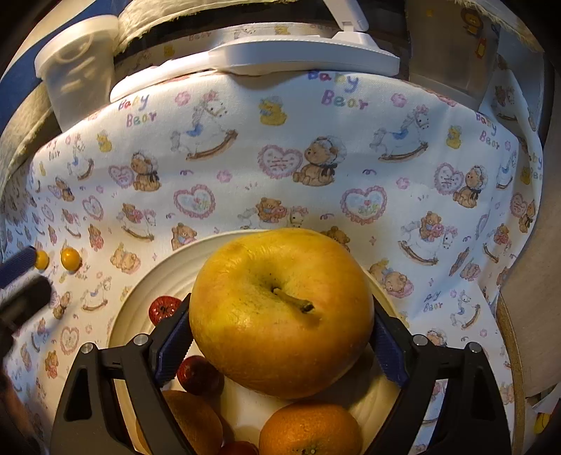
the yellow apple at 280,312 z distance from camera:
0.07m
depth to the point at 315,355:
0.07m
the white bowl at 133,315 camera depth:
0.12m
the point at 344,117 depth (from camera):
0.11m
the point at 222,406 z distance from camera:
0.10m
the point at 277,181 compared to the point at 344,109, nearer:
the point at 344,109
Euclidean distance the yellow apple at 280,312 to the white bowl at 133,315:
0.13m
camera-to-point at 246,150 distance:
0.13m
